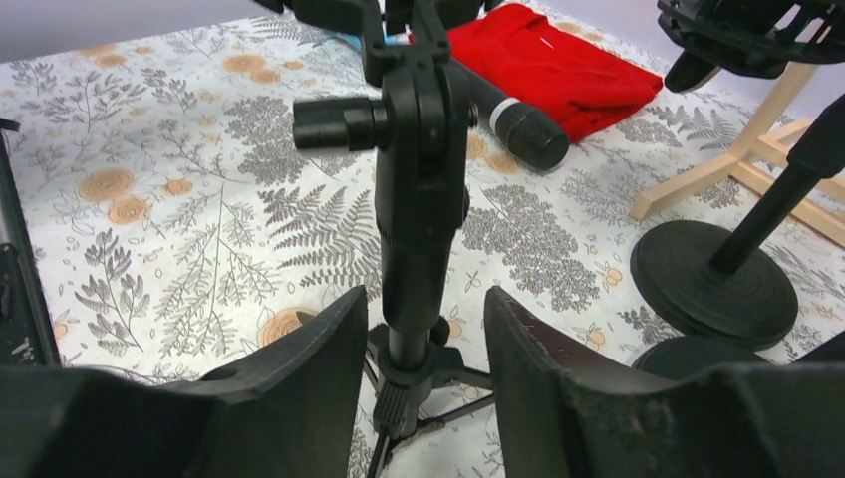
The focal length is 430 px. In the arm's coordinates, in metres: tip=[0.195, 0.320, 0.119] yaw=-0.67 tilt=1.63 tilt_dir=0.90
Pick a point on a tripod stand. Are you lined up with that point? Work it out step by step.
Tripod stand: pixel (414, 199)
Spot straight below the gripper: (424, 296)
Gap right in the picture ~ -0.006 m
Gap up in the picture ~ -0.019 m, after correcting for the viewing angle (in raw pixels, the point is above the landing spot)
Picture right, in the arm's axes = (cos(yaw), sin(yaw)) = (cos(-0.67), sin(-0.67)) = (0.784, -0.621)
Picture up, in the arm's axes = (-sin(yaw), cos(yaw)) = (0.621, 0.784)
Move = gap right * picture right + gap up * picture up = -0.006 * (0.784, -0.621) + (-0.019) * (0.621, 0.784) = (-0.017, -0.011) m
Target = tip + move = (0.195, 0.320) + (-0.017, -0.011) = (0.178, 0.309) m
Length of the move = sqrt((-0.017)**2 + (-0.011)**2) = 0.02025 m
Lined up (within 0.02 m)? 0.02025 >= 0.02, so no
